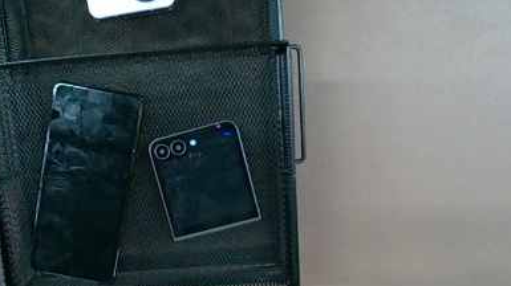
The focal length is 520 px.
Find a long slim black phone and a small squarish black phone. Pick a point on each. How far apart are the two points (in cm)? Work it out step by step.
Long slim black phone: at (96, 123), depth: about 39.8 cm
Small squarish black phone: at (202, 170), depth: about 40.0 cm
Gap in the image plane: about 9.0 cm
Depth gap = 40.0 - 39.8 = 0.2 cm
Total distance = sqrt(gap in the image plane^2 + depth gap^2) = sqrt(9.0^2 + 0.2^2) = 9.0 cm
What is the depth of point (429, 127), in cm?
53.2
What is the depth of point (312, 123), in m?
0.533
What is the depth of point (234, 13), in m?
0.509
